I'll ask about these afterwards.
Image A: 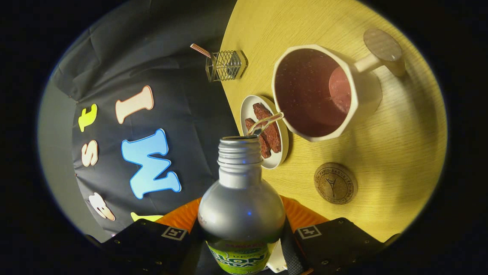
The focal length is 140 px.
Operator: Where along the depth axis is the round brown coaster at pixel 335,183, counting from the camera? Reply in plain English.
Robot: 18.2cm from the camera.
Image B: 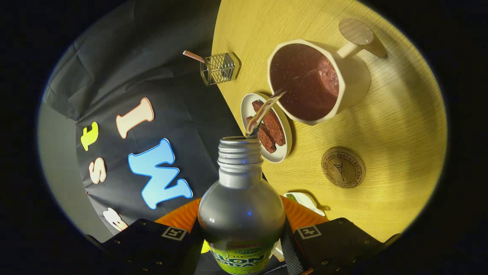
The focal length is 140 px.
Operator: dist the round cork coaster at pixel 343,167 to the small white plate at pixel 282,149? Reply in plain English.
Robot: Approximately 16.4cm.
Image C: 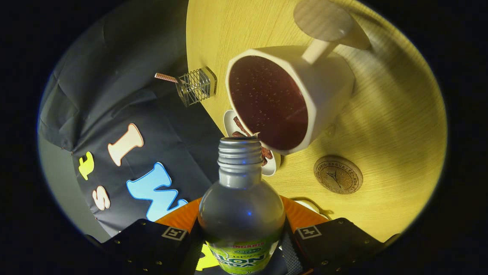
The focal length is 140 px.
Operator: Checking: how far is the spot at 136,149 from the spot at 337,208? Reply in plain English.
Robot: Somewhere around 84.3cm.
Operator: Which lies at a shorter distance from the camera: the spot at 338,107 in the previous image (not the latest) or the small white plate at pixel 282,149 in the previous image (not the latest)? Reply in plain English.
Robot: The spot at 338,107 in the previous image (not the latest) is the nearer one.
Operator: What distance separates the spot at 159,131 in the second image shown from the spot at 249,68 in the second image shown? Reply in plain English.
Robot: Looks like 53.5cm.
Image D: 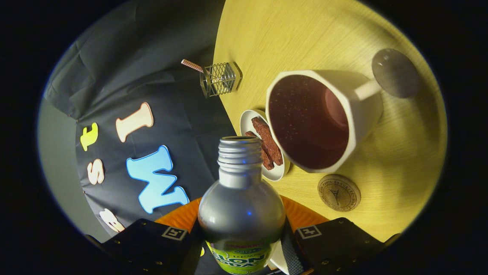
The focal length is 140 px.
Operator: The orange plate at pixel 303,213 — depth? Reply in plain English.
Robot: About 9.0cm.
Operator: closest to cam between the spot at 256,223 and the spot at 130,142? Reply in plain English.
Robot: The spot at 256,223 is closest.
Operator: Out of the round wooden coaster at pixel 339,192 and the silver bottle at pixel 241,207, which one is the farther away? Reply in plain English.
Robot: The round wooden coaster sits farther back.
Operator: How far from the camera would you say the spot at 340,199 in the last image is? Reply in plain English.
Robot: Close to 17.2cm.
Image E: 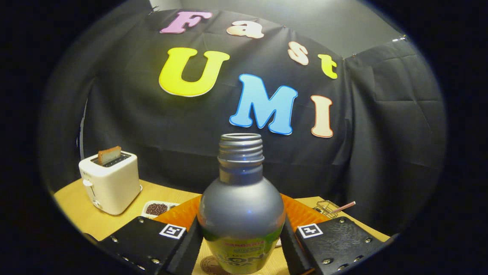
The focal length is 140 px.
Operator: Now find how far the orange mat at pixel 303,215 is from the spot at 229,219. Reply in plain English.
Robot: Just about 6.0cm.
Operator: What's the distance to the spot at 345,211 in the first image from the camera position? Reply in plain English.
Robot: Somewhere near 16.4cm.
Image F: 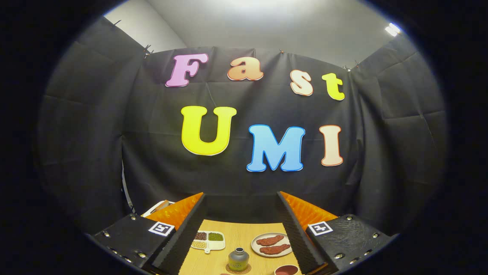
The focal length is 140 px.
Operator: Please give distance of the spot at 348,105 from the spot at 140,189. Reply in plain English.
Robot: Around 164.3cm, point to point.
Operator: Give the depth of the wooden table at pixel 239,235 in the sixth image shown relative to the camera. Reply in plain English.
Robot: About 52.5cm.
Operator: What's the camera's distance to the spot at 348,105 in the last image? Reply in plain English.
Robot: 85.5cm from the camera.
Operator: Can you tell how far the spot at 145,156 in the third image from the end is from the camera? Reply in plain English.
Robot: It's about 55.8cm away.
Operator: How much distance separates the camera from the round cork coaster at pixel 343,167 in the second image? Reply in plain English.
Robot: 18.9cm.
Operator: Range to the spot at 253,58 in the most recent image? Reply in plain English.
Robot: The camera is 84.7cm from the spot at 253,58 in the most recent image.
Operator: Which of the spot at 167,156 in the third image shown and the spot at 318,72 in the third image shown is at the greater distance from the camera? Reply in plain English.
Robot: The more distant is the spot at 167,156 in the third image shown.
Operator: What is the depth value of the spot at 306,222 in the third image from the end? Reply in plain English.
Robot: It's about 7.6cm away.
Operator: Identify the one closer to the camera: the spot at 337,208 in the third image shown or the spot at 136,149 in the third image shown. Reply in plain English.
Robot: Going with the spot at 337,208 in the third image shown.
